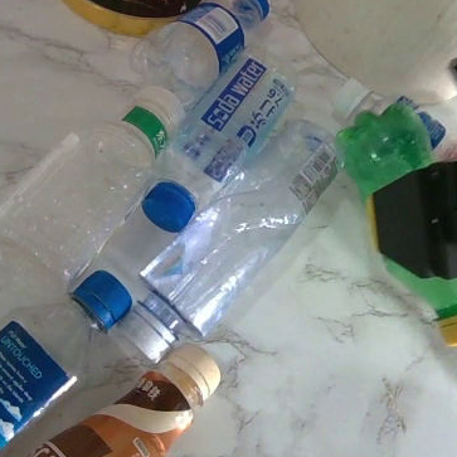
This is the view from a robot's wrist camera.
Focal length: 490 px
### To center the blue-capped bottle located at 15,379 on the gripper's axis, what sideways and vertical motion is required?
Left: 10.3 cm; down: 12.6 cm.

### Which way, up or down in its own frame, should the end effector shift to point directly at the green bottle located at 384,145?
Down.

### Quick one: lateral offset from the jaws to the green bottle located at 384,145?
Right: 10.4 cm.

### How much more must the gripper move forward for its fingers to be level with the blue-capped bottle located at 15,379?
7.7 cm.

